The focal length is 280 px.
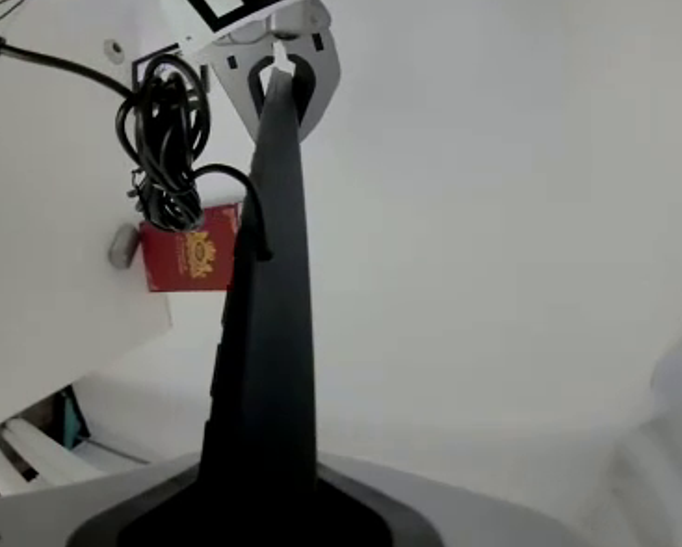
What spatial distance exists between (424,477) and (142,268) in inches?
33.51

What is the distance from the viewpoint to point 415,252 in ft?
1.726

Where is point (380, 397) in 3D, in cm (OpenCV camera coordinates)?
(9.4, 26.5, 58.5)

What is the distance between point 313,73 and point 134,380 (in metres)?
0.963

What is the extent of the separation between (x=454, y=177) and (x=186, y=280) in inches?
21.68

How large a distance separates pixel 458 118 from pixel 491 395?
52.7 cm

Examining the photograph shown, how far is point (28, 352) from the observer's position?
0.820 feet

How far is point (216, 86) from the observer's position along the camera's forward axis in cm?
51.2

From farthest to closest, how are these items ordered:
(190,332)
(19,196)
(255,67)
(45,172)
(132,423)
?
(132,423), (190,332), (45,172), (19,196), (255,67)

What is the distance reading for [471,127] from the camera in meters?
0.475

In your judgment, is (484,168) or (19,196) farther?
(484,168)

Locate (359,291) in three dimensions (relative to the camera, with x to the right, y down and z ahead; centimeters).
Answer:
(3.6, 3.4, 55.2)

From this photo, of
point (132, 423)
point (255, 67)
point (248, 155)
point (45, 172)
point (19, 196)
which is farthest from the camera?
point (132, 423)

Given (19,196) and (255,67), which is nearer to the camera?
(255,67)

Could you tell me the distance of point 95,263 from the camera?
0.406 m

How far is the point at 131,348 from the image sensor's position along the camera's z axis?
0.473 metres

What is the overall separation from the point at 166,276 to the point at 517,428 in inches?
33.71

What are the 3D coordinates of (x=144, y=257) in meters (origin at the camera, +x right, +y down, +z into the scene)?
(-0.442, -0.050, 0.538)

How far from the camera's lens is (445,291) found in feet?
1.739

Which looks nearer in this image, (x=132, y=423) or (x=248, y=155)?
(x=248, y=155)

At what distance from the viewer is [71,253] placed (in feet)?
1.157

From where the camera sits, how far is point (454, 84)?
0.464 meters

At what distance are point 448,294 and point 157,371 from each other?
2.618ft
